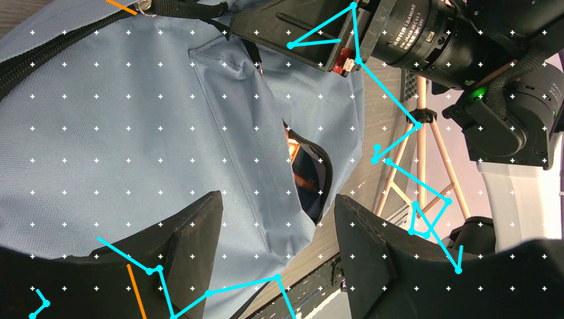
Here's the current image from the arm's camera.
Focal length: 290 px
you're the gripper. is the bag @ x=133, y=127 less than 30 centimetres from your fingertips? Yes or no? yes
